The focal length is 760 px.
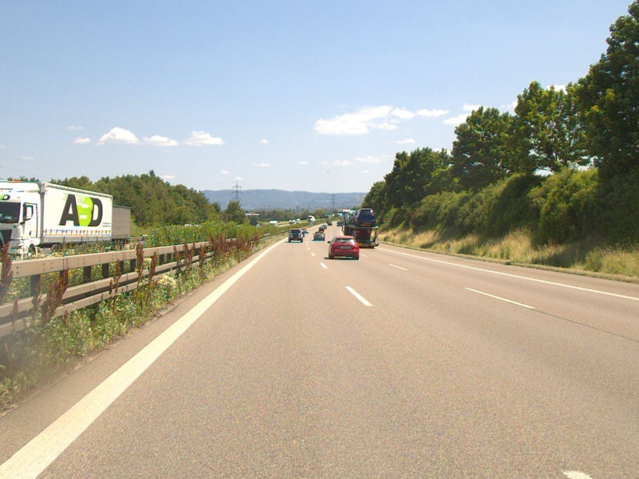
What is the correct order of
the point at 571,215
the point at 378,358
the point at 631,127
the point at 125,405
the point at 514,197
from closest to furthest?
the point at 125,405 → the point at 378,358 → the point at 631,127 → the point at 571,215 → the point at 514,197

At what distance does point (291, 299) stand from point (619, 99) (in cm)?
3098

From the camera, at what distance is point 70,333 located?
920 cm

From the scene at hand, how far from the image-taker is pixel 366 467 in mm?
5196

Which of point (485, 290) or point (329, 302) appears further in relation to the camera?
point (485, 290)

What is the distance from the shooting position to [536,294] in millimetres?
20992

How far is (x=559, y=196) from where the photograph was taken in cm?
5243

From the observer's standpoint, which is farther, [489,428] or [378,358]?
[378,358]

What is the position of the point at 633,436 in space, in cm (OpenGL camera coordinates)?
(248, -148, -609)

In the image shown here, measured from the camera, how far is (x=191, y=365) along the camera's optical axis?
29.4ft

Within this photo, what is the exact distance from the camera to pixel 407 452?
216 inches

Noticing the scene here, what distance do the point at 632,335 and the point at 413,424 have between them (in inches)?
298

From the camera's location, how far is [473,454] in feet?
17.9

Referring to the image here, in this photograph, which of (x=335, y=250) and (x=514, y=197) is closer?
(x=335, y=250)

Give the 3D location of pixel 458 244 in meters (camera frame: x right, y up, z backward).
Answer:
(12.35, -0.43, -67.92)

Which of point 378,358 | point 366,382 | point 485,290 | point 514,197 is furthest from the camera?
point 514,197

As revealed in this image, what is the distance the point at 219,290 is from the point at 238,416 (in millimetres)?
14383

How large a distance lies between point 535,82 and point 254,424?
63406mm

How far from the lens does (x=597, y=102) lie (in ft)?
145

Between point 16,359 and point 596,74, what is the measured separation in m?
43.9

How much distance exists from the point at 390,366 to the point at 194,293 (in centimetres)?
1135

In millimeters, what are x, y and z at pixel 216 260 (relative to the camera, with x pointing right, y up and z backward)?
(-3863, -748, -28372)

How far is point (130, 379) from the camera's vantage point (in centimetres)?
805
